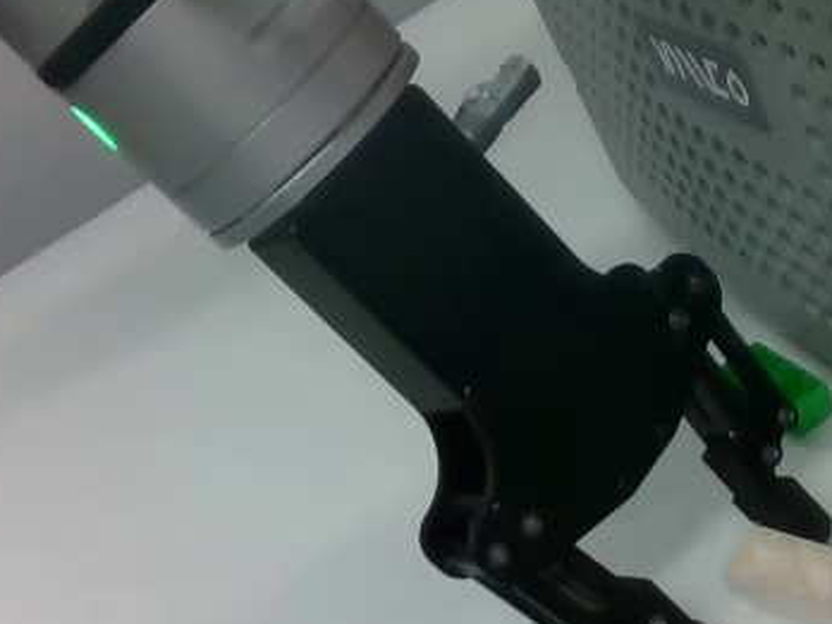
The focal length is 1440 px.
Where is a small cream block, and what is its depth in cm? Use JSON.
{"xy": [811, 584], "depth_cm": 34.3}
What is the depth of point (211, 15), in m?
0.227
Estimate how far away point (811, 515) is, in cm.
35.3
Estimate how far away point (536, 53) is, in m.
0.628
